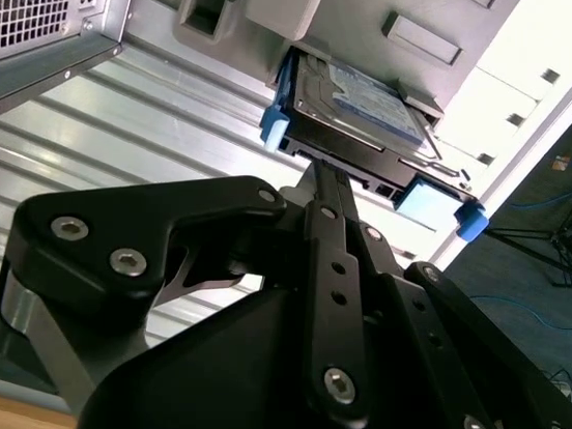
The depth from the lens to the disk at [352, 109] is 0.214 m.
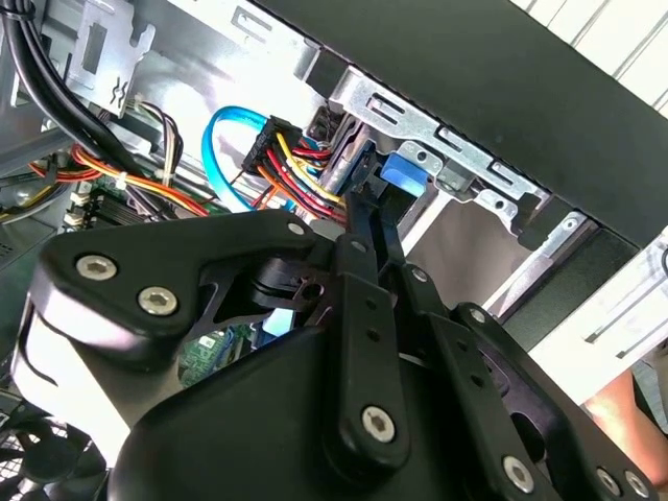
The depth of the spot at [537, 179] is 0.136 m.
